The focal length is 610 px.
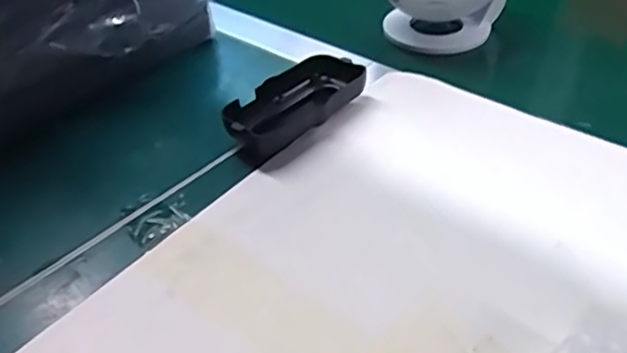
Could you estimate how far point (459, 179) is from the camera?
39.6cm

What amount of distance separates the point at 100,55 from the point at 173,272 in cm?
21.1

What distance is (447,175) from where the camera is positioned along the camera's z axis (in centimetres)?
39.7

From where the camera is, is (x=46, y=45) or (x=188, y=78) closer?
(x=46, y=45)

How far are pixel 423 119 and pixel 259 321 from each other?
180mm

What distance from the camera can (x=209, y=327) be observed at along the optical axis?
322 millimetres

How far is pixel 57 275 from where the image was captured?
34.0cm

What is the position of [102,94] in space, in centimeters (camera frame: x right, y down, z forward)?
(-17.1, -6.6, 49.2)

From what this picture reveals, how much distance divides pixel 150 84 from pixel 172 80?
0.02 meters

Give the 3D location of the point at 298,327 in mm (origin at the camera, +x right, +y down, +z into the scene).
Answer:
(-8, 81, 329)

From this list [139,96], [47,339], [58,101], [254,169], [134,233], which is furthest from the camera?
[139,96]

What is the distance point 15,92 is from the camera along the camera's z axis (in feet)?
1.47

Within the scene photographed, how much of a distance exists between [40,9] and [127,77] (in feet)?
0.28

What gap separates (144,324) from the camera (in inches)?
12.44

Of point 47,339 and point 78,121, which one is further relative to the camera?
point 78,121

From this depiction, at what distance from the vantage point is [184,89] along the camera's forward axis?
1.820ft

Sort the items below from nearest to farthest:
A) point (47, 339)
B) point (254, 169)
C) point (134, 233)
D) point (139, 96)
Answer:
1. point (47, 339)
2. point (134, 233)
3. point (254, 169)
4. point (139, 96)

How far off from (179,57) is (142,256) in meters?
0.23

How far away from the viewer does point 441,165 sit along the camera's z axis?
0.40 meters

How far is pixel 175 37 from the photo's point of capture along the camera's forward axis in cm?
50.0

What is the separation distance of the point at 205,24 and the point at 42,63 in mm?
147

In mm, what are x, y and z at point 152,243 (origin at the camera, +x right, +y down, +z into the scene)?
(-94, 39, 356)

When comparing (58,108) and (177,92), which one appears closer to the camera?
(58,108)
